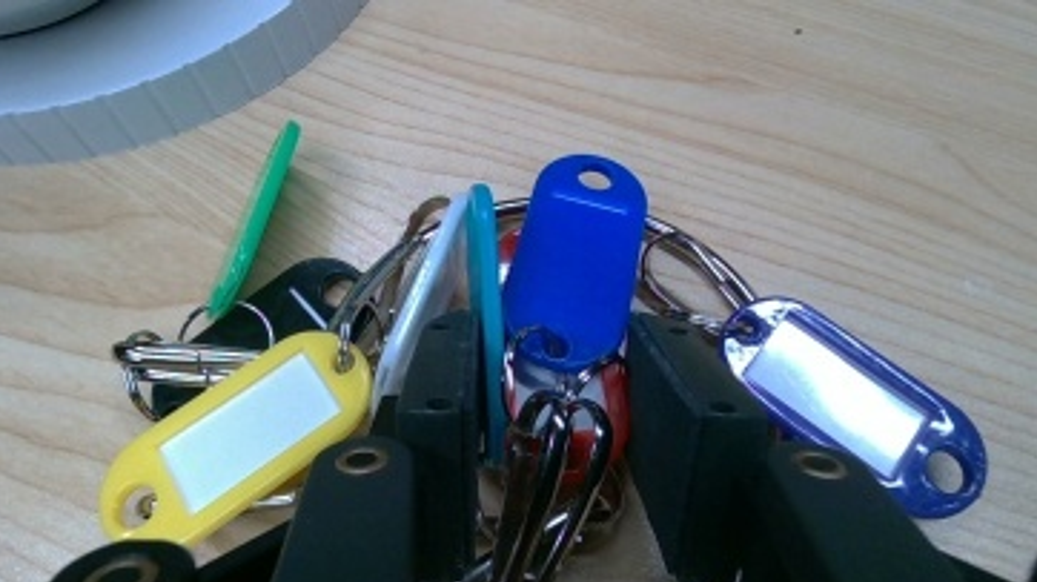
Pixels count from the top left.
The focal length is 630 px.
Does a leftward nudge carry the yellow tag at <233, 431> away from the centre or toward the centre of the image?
away from the centre

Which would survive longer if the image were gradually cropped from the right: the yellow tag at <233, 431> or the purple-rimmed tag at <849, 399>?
the yellow tag

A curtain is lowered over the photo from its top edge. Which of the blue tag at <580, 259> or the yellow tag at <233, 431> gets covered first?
the blue tag

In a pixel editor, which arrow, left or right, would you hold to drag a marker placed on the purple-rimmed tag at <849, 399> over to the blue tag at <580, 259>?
left

